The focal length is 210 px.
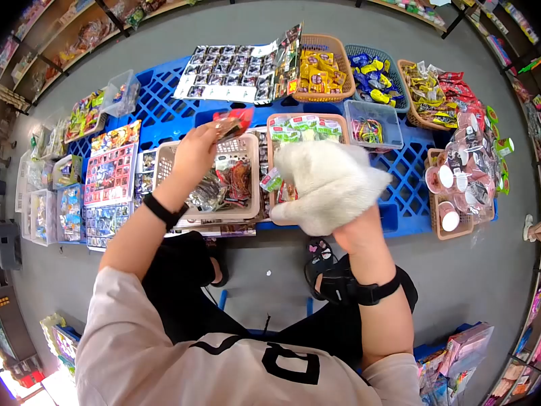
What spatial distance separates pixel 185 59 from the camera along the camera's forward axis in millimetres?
715

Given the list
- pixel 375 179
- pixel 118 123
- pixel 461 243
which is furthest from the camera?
pixel 118 123

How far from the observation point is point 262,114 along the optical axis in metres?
0.71

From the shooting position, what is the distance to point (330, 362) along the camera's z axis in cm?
22.0

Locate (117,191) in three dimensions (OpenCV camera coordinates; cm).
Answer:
(-60.2, -5.2, 65.7)

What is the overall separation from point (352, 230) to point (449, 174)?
1.994ft

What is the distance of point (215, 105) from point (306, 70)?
371 mm

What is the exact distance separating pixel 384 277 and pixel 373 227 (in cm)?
7.7

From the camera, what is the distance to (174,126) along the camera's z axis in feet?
2.33

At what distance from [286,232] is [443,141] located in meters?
0.82

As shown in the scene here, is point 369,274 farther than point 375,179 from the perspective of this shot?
Yes

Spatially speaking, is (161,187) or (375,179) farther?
(161,187)

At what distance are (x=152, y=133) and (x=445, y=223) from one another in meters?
1.16

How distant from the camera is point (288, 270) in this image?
30.66 inches

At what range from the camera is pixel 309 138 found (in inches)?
23.38

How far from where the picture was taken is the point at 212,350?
0.665 feet

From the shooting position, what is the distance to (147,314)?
0.706 ft

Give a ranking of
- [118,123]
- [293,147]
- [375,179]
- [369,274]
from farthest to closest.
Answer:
[118,123] → [293,147] → [369,274] → [375,179]

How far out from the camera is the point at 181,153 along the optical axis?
33.2cm

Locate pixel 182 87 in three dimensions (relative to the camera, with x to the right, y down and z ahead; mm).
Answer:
(-366, -484, 709)

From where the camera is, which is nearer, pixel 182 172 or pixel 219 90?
pixel 182 172

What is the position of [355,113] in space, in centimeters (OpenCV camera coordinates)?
(31.8, -33.6, 68.2)

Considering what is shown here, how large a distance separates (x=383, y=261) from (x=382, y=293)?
5.2cm
